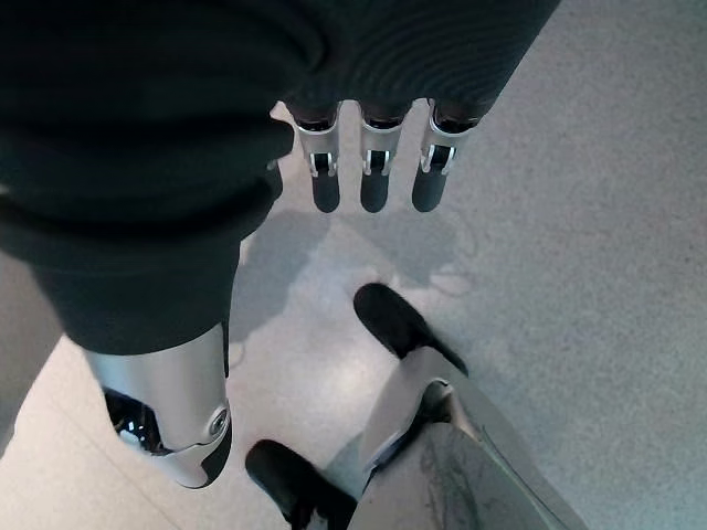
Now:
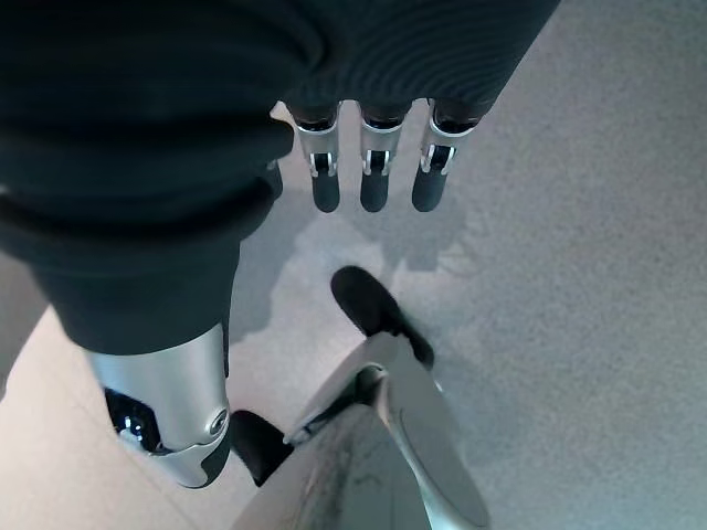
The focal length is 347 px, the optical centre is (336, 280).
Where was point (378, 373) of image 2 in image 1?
[443, 389]
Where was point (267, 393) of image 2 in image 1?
[292, 420]
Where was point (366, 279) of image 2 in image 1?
[390, 296]
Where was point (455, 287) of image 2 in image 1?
[483, 299]
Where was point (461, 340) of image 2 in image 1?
[493, 353]
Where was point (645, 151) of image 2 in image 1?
[664, 153]
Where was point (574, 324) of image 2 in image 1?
[610, 330]
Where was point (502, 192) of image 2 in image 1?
[523, 200]
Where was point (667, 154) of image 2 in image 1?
[686, 154]
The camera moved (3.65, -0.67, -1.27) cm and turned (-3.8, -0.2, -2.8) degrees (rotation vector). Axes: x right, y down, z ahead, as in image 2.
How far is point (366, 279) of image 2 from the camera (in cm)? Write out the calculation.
Same point in image 1: (390, 296)
Lens distortion: small
Corrected for the turn = (390, 296) rotated by (3.8, 0.2, 2.8) degrees = (391, 276)
Parallax in x = 391 − 366 = 25 px
Pixels from centre = 391 − 336 = 55 px
Depth = (focal length × move right − pixels from centre × move ahead) ÷ parallax = (347 × 3.65 − 55 × (-1.27)) ÷ 25 = (1266.55 − (-69.85)) ÷ 25 = 1336.4 ÷ 25 = 53.5 cm
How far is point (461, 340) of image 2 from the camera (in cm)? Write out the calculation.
Same point in image 1: (493, 353)
Lens distortion: small
Corrected for the turn = (493, 353) rotated by (3.8, 0.2, 2.8) degrees = (489, 337)
Parallax in x = 489 − 461 = 28 px
Pixels from centre = 489 − 336 = 153 px
Depth = (focal length × move right − pixels from centre × move ahead) ÷ parallax = (347 × 3.65 − 153 × (-1.27)) ÷ 28 = (1266.55 − (-194.31)) ÷ 28 = 1460.86 ÷ 28 = 52.2 cm
